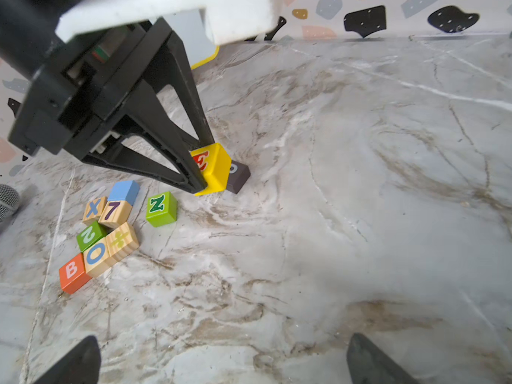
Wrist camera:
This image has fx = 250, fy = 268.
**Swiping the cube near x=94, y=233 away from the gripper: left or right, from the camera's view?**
left

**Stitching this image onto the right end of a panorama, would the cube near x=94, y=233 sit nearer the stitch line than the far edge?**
yes

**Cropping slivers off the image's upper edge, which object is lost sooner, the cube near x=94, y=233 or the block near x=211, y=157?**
the block

